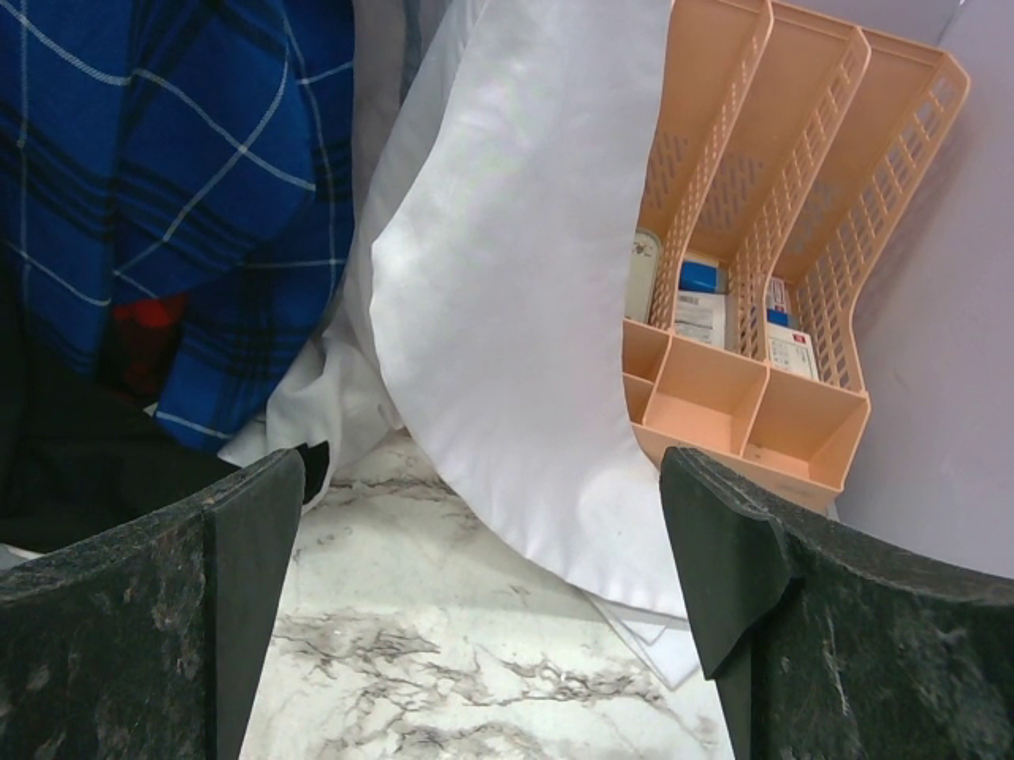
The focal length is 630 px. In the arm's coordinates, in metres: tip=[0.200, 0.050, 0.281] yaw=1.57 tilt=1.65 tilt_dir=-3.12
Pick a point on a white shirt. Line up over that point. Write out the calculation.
White shirt: pixel (507, 285)
Where the gripper would land: (404, 757)
Error right in the image: about 0.015 m
Error up in the image: about 0.124 m
Image right, in the arm's axes = (cos(yaw), sin(yaw)) = (cos(1.57), sin(1.57)) = (0.001, 1.000)
Image up, in the arm's axes = (-sin(yaw), cos(yaw)) = (-1.000, 0.001)
Move = error right * image right + error up * image up = 0.015 * (0.001, 1.000) + 0.124 * (-1.000, 0.001) = (-0.124, 0.015) m
Target = tip + move = (0.200, 0.050) + (-0.124, 0.015) = (0.076, 0.065) m
Length of the move = sqrt((-0.124)^2 + 0.015^2) = 0.125 m
Lined up before the move (within 0.02 m)? 0.125 >= 0.02, so no
